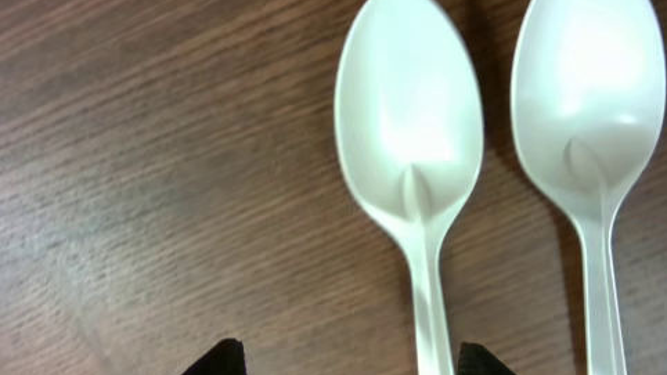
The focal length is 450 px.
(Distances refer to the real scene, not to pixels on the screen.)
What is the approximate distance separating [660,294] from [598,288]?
0.061 feet

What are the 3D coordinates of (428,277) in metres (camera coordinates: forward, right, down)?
(0.126, 0.027, 0.025)

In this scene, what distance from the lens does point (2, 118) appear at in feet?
0.441

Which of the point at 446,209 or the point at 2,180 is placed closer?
the point at 446,209

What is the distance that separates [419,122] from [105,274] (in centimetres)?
10.4

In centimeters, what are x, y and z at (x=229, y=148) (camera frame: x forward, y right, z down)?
(13.0, -3.0, -1.1)

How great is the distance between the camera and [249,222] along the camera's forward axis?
13.2cm

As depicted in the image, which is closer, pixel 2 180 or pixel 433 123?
pixel 433 123

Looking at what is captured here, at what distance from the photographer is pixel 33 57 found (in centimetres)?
13.1

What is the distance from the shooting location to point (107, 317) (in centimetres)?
14.1

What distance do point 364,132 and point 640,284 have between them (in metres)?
0.092

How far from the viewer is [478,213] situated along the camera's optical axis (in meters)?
0.126

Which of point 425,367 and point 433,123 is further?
point 425,367

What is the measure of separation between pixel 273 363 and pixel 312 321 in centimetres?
1.9

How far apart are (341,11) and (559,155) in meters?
0.069

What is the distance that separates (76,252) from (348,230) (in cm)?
8.3

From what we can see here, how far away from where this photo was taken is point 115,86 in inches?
5.13

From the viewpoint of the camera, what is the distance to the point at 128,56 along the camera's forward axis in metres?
0.129

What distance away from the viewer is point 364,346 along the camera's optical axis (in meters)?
0.135

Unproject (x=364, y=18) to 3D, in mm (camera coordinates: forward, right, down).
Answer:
(111, 8, -42)

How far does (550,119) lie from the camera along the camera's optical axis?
110mm
